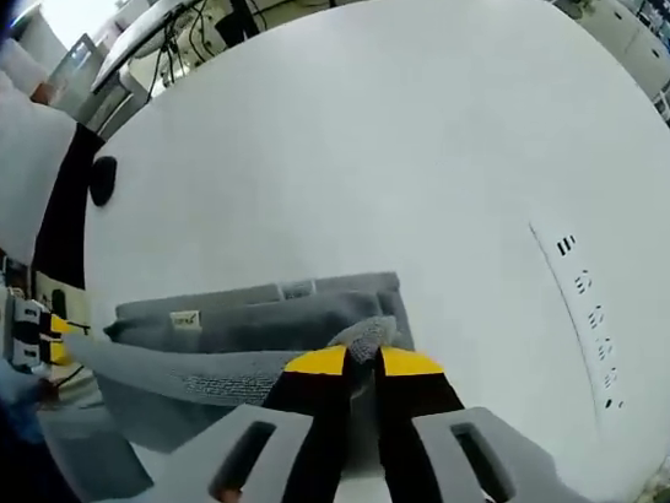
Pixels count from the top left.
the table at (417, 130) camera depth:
22 centimeters.
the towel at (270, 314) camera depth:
19 centimeters.
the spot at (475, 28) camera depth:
24 centimeters.
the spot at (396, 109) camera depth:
23 centimeters.
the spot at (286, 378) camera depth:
8 centimeters.
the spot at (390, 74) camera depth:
24 centimeters.
